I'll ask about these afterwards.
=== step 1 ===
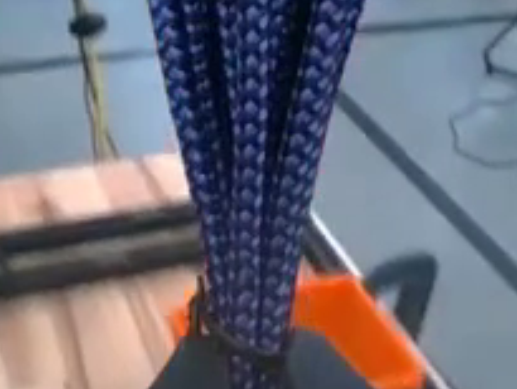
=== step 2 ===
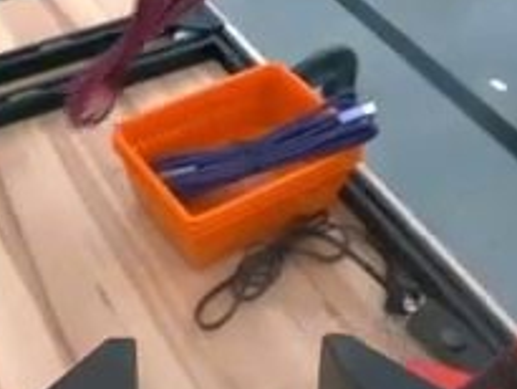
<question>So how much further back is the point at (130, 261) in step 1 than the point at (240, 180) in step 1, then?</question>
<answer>approx. 63.0 cm</answer>
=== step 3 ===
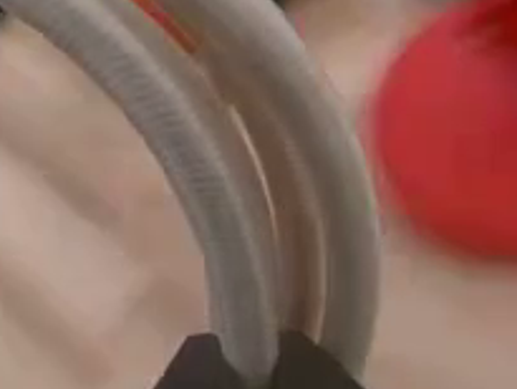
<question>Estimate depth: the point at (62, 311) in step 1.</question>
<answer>approx. 68.2 cm</answer>
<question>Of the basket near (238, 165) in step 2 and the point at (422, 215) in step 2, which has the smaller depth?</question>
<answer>the basket near (238, 165) in step 2</answer>
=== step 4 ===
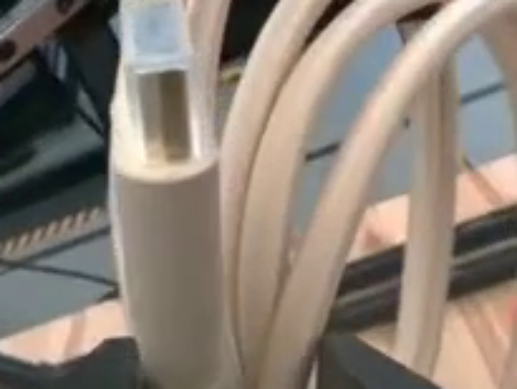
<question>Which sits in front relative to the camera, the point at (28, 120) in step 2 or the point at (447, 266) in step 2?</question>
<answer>the point at (447, 266) in step 2</answer>
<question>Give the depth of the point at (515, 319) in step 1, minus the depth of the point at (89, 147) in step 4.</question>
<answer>93.1 cm</answer>
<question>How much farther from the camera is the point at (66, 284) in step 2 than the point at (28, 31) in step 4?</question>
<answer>37.4 cm</answer>
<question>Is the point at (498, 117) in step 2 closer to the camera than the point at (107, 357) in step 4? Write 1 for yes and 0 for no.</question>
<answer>0</answer>
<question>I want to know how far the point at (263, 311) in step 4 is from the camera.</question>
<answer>approx. 11.1 cm</answer>
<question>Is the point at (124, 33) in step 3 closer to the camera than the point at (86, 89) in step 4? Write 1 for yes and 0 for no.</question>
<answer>1</answer>
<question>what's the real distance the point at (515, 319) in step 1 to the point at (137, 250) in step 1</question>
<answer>approx. 151.7 cm</answer>
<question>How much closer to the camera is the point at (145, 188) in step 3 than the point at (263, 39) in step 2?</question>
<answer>180.7 cm</answer>
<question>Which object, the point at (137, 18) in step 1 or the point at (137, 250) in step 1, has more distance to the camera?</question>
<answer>the point at (137, 18) in step 1</answer>
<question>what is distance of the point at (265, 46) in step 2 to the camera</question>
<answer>approx. 224.2 cm</answer>
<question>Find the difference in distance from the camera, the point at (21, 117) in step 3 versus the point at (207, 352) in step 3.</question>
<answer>approx. 45.1 cm</answer>
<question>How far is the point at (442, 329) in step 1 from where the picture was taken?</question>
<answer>approx. 198.0 cm</answer>
